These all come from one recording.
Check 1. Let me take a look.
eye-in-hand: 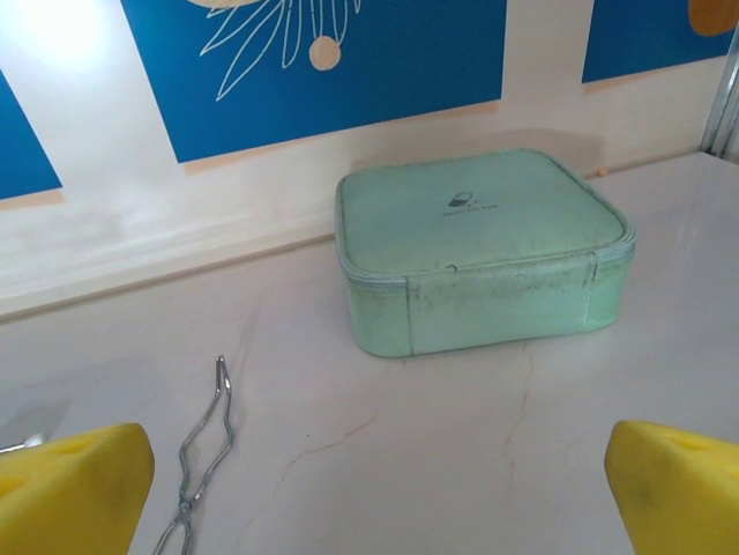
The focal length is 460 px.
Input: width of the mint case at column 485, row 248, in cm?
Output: Close to 24.7 cm.
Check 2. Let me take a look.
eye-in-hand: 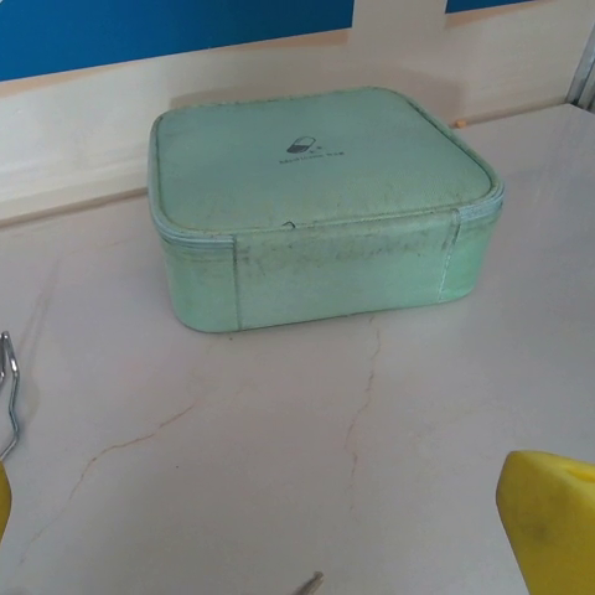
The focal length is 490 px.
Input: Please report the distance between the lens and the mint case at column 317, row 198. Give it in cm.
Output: Depth: 34.0 cm.
